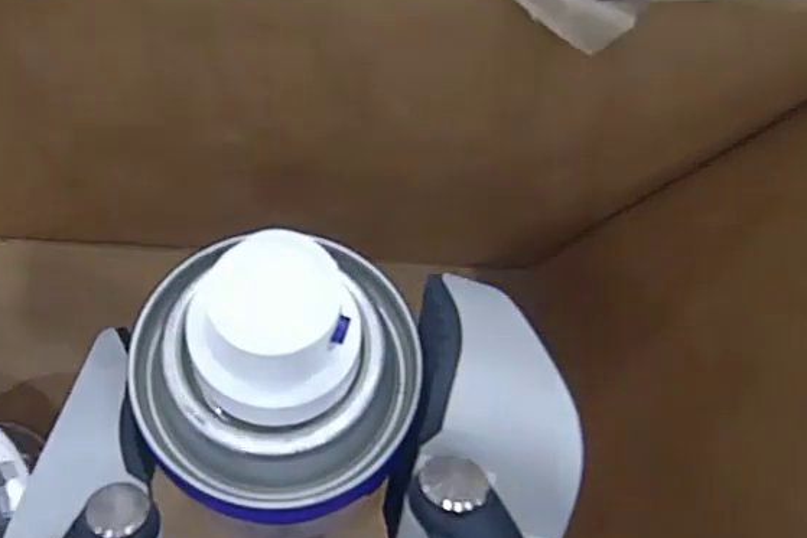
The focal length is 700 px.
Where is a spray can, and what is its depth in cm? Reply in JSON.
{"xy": [277, 358], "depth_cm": 8.5}
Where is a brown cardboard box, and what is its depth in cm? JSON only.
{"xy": [726, 209], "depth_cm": 13.2}
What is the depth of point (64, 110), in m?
0.130
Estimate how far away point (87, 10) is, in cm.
9.8
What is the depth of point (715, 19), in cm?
9.0
